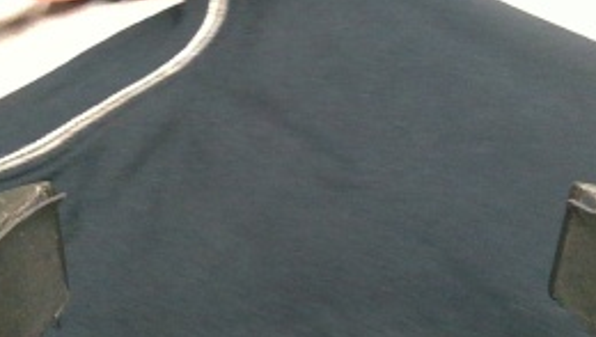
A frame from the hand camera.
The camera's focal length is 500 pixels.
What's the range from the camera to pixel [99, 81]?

22.5 cm.

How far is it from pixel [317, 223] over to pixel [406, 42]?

12.3 cm.

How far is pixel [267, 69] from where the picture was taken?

23.5 cm.

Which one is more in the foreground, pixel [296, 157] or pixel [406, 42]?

Pixel [296, 157].

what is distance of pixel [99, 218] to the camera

17.3 cm.

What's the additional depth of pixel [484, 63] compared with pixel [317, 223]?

6.4 cm.

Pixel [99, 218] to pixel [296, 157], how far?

7.8 cm.

